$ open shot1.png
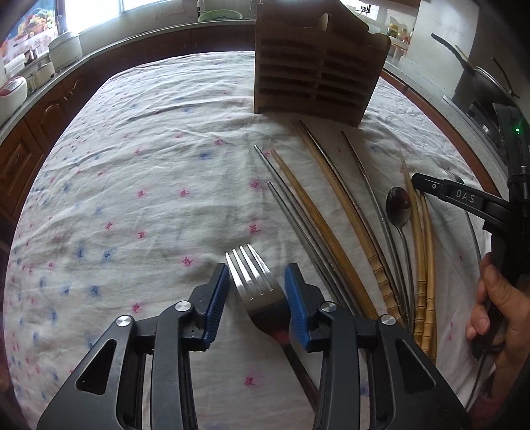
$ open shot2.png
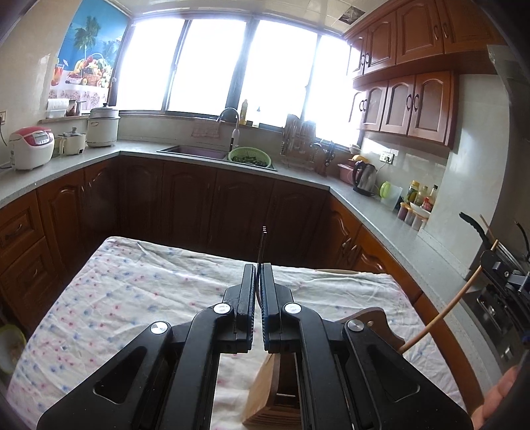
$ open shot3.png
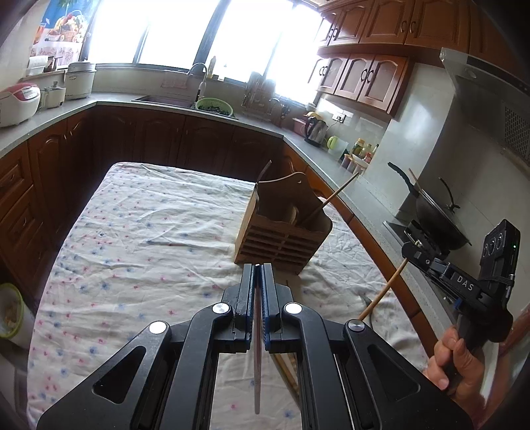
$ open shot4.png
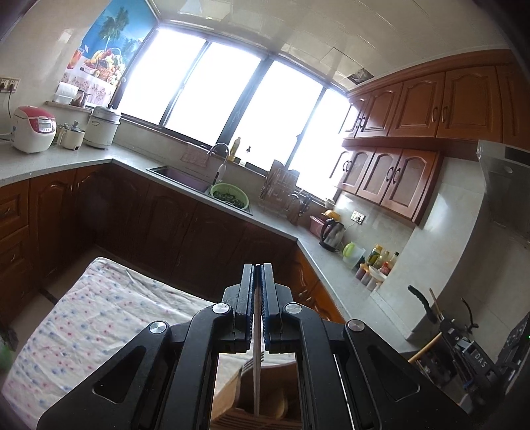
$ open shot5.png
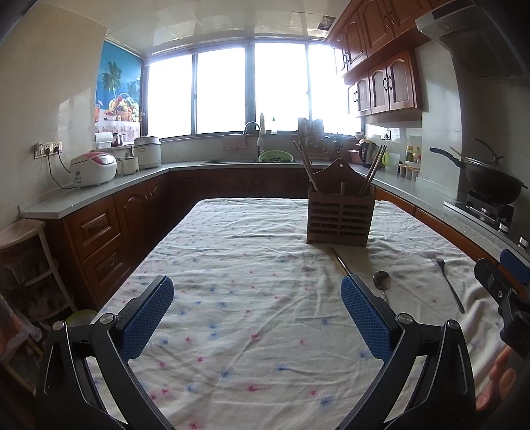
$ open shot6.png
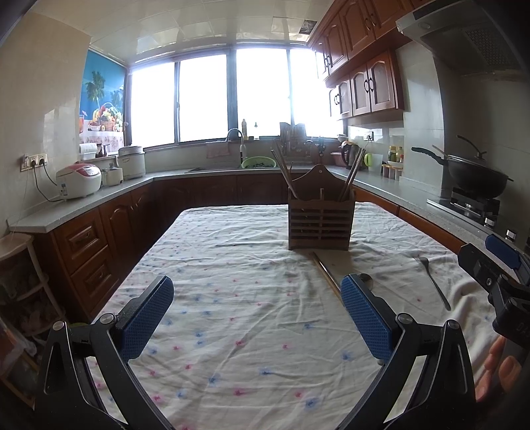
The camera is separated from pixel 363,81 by 114.9 cm.
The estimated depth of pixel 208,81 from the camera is 195.8 cm.
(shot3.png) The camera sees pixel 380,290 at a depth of 44.8 cm.
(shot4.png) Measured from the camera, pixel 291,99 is 182.2 cm away.
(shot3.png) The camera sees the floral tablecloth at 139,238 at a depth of 34.3 cm.
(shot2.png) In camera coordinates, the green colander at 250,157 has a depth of 148.8 cm.
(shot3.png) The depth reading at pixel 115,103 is 98.9 cm.
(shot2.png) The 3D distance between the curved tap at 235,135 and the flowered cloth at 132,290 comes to 142.6 cm.
